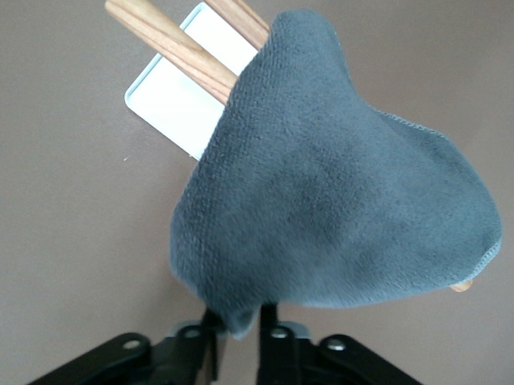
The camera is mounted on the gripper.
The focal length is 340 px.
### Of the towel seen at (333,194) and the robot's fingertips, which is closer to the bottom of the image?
the robot's fingertips

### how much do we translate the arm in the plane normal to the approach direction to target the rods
left 3.1 centimetres, up 12.4 centimetres

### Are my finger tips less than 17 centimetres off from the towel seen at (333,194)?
yes

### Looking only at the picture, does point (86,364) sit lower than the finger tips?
yes

